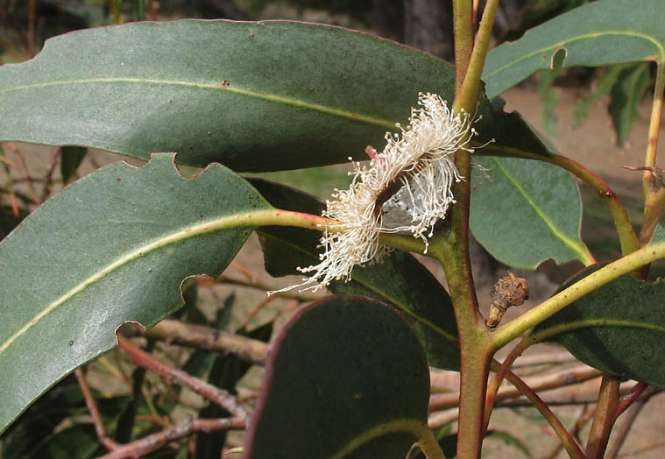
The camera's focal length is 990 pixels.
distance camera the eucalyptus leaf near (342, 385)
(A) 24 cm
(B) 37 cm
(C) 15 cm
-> (C)
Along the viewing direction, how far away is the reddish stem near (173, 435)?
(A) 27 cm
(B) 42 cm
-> (A)
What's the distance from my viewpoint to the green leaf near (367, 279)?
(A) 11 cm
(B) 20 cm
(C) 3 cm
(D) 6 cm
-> (B)
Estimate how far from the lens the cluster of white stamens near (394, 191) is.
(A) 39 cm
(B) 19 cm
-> (B)
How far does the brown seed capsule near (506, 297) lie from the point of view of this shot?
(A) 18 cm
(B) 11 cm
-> (A)
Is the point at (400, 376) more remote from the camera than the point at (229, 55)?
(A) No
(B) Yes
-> (A)
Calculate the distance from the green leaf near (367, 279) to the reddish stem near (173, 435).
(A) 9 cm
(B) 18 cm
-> (A)
